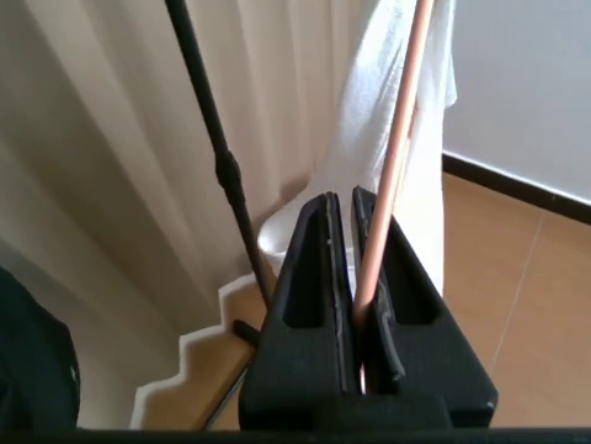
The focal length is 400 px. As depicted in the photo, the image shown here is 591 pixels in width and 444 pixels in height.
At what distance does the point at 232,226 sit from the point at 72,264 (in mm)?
500

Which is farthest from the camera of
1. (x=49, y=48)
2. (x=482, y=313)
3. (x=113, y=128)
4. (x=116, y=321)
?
(x=482, y=313)

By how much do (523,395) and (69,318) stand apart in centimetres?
117.1

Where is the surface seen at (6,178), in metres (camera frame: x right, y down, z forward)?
(-0.435, -0.066, 0.623)

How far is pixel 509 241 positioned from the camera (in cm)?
144.2

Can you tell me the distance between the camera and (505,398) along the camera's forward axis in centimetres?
110.4

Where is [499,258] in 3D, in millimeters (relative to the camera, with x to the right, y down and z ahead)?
(726, 129, 1402)

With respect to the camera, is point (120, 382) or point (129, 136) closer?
point (129, 136)

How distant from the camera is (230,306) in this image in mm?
1389

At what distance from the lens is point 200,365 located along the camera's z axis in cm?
127.5

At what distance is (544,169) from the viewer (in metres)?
1.44

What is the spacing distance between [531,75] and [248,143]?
0.92 meters

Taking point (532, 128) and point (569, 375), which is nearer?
point (569, 375)

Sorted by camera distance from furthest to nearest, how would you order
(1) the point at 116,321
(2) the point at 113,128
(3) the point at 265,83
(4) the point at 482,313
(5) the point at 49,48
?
1. (4) the point at 482,313
2. (3) the point at 265,83
3. (1) the point at 116,321
4. (2) the point at 113,128
5. (5) the point at 49,48

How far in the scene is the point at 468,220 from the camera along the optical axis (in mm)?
1525

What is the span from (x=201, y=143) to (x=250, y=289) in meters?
0.63

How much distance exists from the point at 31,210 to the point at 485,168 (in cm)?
151.1

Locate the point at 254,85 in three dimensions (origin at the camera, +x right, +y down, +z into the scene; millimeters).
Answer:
(-102, -343, 1019)

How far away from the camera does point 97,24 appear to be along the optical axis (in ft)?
2.18

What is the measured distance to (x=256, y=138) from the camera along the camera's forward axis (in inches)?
44.59

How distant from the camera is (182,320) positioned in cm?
121.3

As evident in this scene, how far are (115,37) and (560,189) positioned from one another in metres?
1.51
